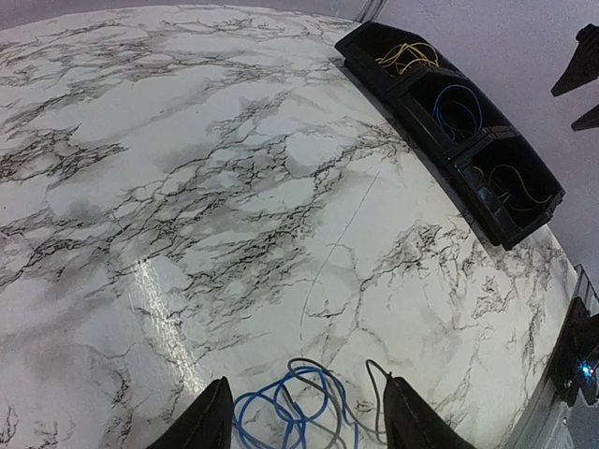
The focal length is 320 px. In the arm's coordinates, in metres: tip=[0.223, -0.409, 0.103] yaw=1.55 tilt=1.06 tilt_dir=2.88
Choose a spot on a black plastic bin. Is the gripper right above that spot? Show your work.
Black plastic bin: at (498, 201)
Spot straight below the gripper: (249, 402)
Offset right in the image ≈ 0.252 m
Offset up in the image ≈ 0.188 m
Image right, in the arm's axes = (cos(yaw), sin(yaw)) = (cos(1.55), sin(1.55)) = (0.021, 1.000)
Image up, in the arm's axes = (-sin(yaw), cos(yaw)) = (-1.000, 0.021)
Move = offset right * image right + offset up * image up = 0.252 * (0.021, 1.000) + 0.188 * (-1.000, 0.021) = (-0.183, 0.256) m
New position = tip + move = (0.223, -0.409) + (-0.183, 0.256) = (0.040, -0.153) m
Distance to move = sqrt((-0.183)^2 + 0.256^2) = 0.315 m
Lined up (within 0.02 m)? 0.315 >= 0.02, so no
